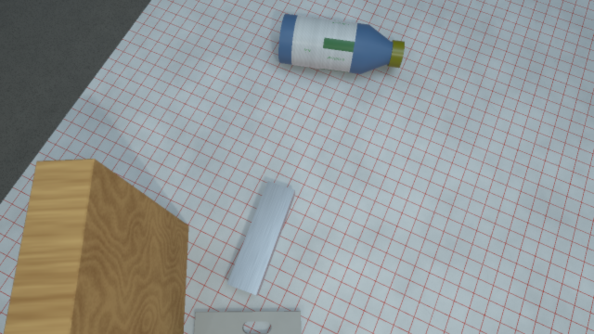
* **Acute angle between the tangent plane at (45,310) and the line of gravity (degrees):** 90 deg
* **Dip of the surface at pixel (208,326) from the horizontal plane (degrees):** 0 deg
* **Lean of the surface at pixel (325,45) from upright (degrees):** 50 deg
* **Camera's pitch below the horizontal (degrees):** 70 deg
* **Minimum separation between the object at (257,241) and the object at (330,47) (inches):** 5.7 inches
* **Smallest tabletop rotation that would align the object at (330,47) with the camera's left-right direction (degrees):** 10 deg
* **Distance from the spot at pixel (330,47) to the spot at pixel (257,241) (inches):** 8.8 inches
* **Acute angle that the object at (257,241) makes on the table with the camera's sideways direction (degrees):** 71 deg
